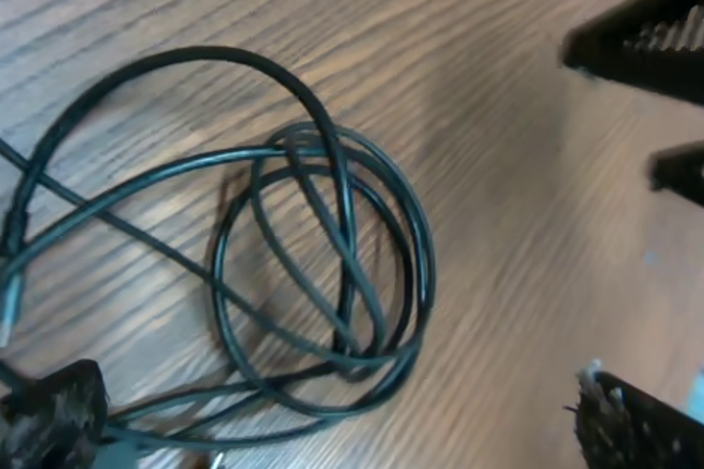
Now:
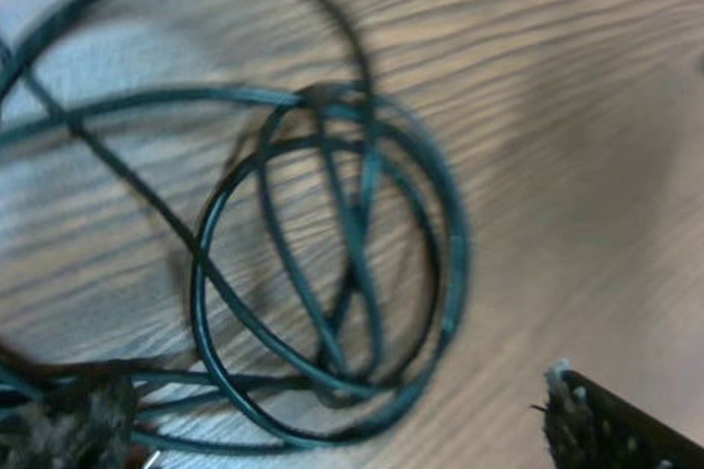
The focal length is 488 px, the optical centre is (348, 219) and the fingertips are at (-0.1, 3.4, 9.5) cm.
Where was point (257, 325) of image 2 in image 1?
[277, 328]
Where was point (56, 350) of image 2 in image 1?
[118, 393]
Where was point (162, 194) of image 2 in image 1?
[173, 245]
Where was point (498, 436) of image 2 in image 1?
[484, 374]
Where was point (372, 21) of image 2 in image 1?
[306, 61]
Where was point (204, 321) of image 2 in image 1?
[232, 338]
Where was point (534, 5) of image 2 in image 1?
[436, 10]
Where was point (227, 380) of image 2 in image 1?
[260, 382]
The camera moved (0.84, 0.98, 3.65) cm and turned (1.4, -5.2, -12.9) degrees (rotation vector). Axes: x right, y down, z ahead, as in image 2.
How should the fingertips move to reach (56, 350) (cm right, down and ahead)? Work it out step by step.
Match in image 1: (118, 393)
Lens distortion: small
With the camera's turn undone = (118, 393) rotated by (-1.4, 5.2, 12.9) degrees = (136, 350)
Disparity in x = 136 - 56 = 80 px
Pixels from centre = 136 - 348 = -212 px
Depth = (focal length * move right - pixels from centre * move ahead) / disparity = (488 * 0.84 - (-212) * 3.65) / 80 = (409.92 - (-773.8)) / 80 = 1183.72 / 80 = 14.8 cm
Right of the camera = (x - centre x) * depth / focal length = (56 - 348) * 14.8 / 488 = -8.9 cm
Down from the camera = (y - centre y) * depth / focal length = (350 - 219) * 14.8 / 488 = 4.0 cm
Offset = (right, down, depth) - fingertips = (-8.9, 4.0, 14.8) - (-0.1, 3.4, 9.5) = (-8.8, 0.6, 5.3) cm
Between the fingers? no
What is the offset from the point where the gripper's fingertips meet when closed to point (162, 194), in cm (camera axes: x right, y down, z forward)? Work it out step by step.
Match in image 1: (173, 245)
Lens distortion: small
With the camera's turn undone = (173, 245) rotated by (-1.4, 5.2, 12.9) degrees = (218, 222)
Disparity in x = 218 - 162 = 56 px
Pixels from centre = 218 - 348 = -130 px
Depth = (focal length * move right - pixels from centre * move ahead) / disparity = (488 * 0.84 - (-130) * 3.65) / 56 = (409.92 - (-474.5)) / 56 = 884.42 / 56 = 15.8 cm
Right of the camera = (x - centre x) * depth / focal length = (162 - 348) * 15.8 / 488 = -6.0 cm
Down from the camera = (y - centre y) * depth / focal length = (194 - 219) * 15.8 / 488 = -0.8 cm
Offset = (right, down, depth) - fingertips = (-6.0, -0.8, 15.8) - (-0.1, 3.4, 9.5) = (-5.9, -4.2, 6.3) cm
Between the fingers? no
